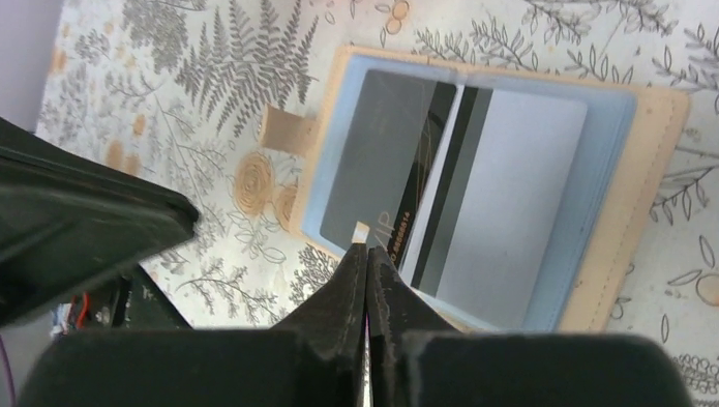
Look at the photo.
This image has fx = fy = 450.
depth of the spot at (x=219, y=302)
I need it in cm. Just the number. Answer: 29.3
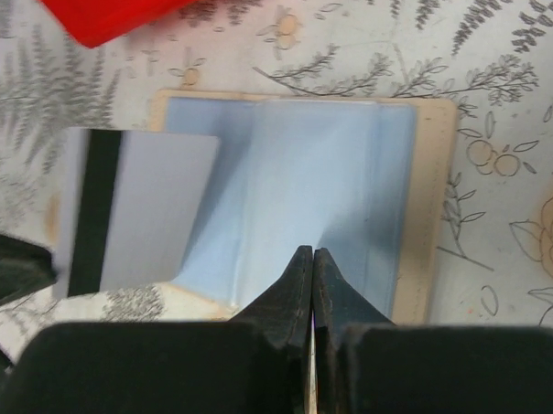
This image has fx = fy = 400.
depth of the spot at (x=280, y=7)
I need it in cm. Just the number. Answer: 18.8
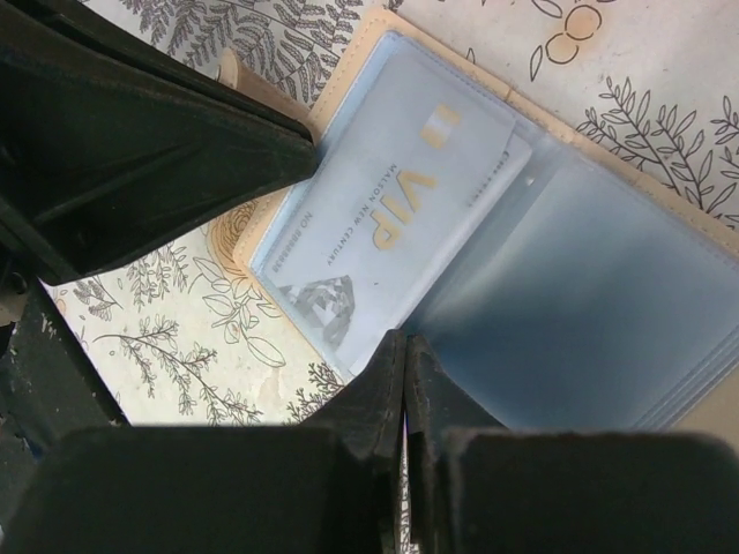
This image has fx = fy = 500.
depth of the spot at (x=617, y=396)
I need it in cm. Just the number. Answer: 11.7
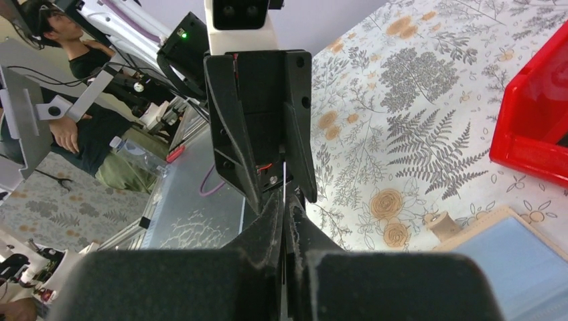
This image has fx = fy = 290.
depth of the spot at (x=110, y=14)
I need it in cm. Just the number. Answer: 37.4
